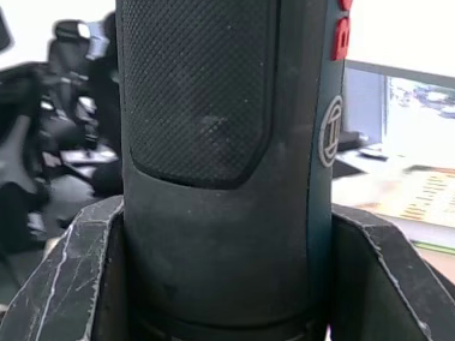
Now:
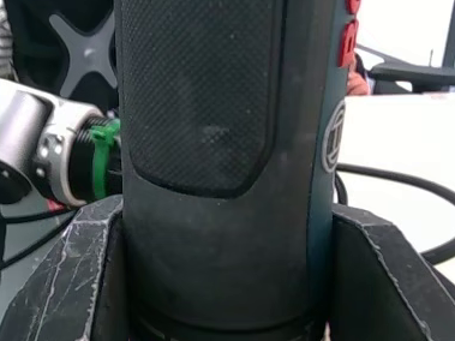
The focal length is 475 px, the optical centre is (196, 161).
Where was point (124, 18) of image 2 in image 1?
on the gripper
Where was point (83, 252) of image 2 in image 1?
on the gripper
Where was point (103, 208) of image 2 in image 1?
on the gripper
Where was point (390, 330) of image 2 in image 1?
on the gripper
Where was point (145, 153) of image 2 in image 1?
on the gripper
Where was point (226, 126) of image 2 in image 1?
moved
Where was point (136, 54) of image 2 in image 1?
on the gripper
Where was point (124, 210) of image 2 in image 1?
on the gripper
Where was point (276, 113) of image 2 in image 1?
on the gripper
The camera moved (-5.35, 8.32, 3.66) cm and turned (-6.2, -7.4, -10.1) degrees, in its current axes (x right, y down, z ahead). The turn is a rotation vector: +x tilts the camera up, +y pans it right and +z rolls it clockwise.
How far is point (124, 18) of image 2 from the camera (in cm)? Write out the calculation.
Match in image 1: it moves with the camera, so can't triangulate
Depth by eye ≈ 6.7 cm
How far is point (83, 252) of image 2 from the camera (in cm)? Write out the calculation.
Match in image 1: it moves with the camera, so can't triangulate
Depth by eye ≈ 7.1 cm
